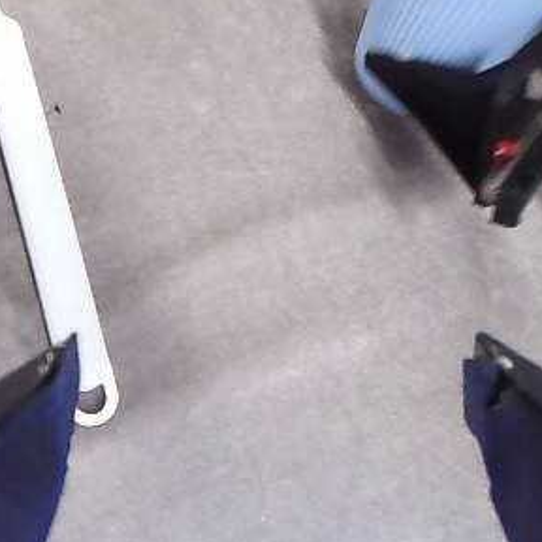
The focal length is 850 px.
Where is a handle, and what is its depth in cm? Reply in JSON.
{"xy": [38, 191], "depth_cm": 32.9}
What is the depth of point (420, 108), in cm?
37.3
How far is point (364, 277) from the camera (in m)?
0.39
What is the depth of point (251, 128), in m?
0.40
